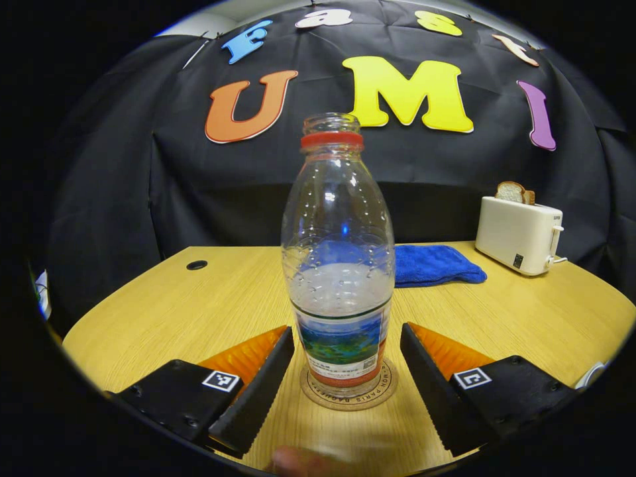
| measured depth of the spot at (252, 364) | 3.6 inches |
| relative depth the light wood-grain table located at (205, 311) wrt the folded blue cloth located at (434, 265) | -2.4 inches |
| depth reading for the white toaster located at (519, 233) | 10.2 inches |
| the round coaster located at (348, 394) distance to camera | 4.5 inches |
